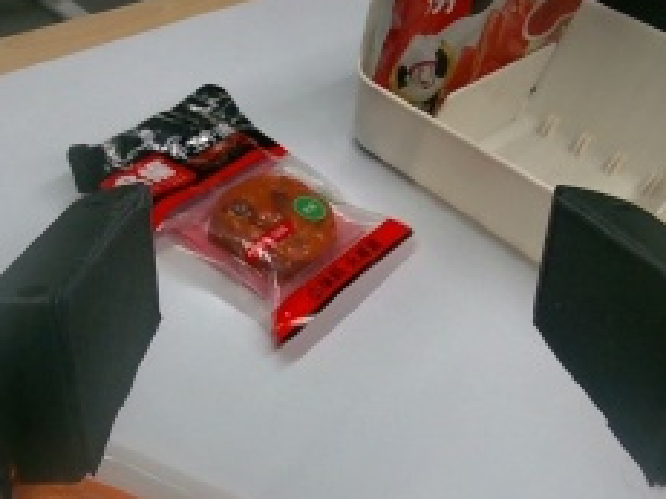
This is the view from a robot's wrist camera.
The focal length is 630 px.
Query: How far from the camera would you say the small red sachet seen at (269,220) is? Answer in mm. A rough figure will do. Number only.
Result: 301
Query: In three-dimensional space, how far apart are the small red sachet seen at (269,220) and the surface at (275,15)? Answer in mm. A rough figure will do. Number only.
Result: 278
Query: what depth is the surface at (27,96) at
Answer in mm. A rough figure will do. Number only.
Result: 376
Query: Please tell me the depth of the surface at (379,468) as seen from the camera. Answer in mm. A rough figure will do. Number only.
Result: 244
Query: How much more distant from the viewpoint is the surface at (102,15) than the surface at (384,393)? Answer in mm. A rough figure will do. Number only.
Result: 217
